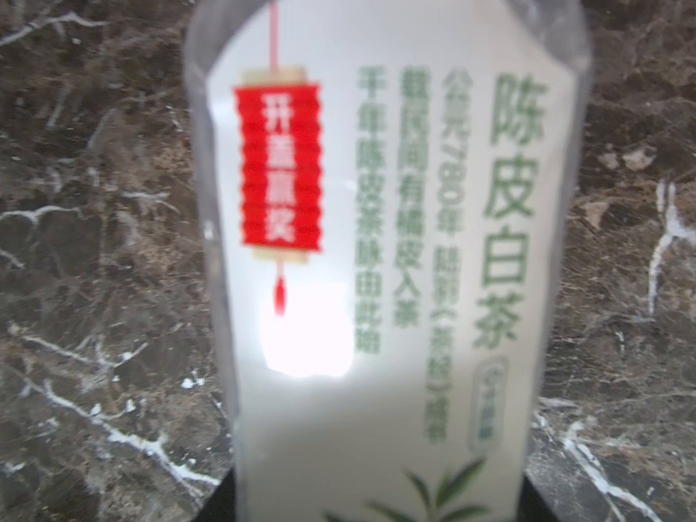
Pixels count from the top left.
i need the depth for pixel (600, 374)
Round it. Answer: 19 cm
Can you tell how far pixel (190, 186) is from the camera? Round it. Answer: 28 cm
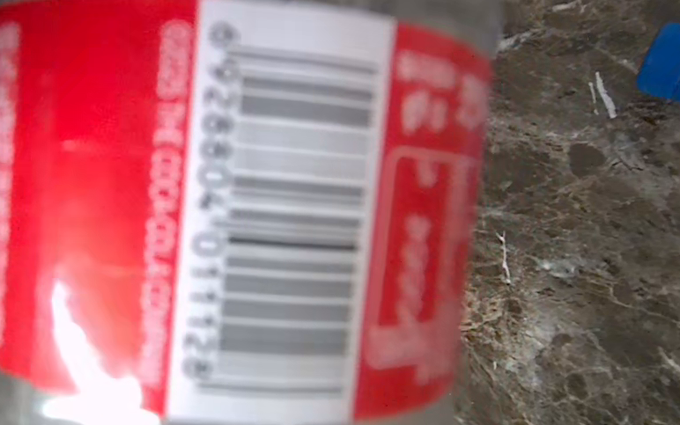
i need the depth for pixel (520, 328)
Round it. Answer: 32 cm
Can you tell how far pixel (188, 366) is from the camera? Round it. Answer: 5 cm
